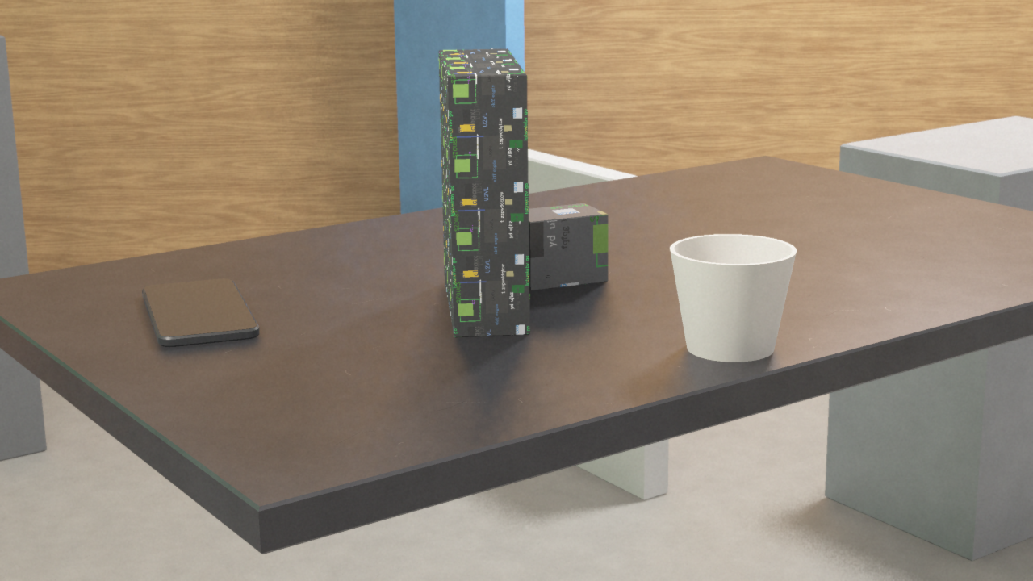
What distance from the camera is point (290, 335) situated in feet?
3.946

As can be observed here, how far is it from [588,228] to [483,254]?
17.1cm

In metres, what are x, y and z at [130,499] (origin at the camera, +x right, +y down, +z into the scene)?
(-0.729, 0.395, 2.931)

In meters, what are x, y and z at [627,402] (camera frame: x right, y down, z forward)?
(0.075, 0.075, 1.046)

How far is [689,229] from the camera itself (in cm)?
152.2

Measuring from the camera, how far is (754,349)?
1.124 m

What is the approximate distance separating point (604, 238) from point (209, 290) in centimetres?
33.7

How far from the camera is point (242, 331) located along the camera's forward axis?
3.905ft

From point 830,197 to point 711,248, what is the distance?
518 mm

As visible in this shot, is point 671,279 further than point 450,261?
Yes

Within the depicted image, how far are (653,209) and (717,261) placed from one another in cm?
43.6

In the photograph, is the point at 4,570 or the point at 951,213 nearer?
the point at 951,213

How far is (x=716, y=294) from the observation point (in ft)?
3.628

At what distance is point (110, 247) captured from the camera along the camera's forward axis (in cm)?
423.5

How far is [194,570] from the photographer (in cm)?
263.8

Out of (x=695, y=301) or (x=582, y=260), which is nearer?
(x=695, y=301)

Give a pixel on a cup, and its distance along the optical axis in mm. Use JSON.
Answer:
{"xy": [732, 294], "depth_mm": 1102}

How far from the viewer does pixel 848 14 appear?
4.096 meters
